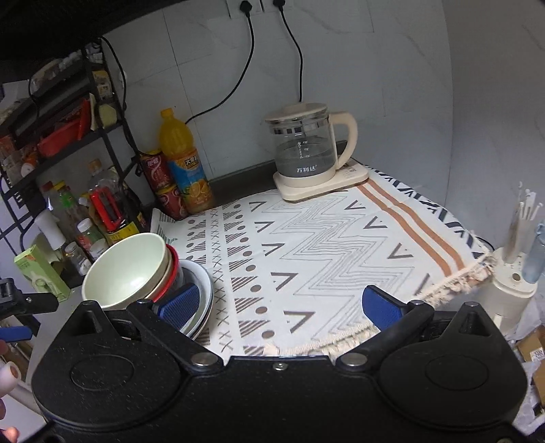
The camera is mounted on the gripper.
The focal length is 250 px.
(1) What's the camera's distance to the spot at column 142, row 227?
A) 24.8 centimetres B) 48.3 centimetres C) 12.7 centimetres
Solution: B
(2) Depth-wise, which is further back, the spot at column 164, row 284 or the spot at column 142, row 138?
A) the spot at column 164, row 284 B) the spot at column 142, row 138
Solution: B
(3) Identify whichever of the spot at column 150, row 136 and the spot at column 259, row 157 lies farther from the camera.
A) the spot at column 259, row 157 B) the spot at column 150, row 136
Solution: A
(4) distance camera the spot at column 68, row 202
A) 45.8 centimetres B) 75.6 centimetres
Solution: A
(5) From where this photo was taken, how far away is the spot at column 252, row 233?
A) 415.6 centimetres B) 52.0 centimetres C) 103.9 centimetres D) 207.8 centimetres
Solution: B
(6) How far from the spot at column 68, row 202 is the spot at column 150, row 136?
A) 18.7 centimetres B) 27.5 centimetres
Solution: B
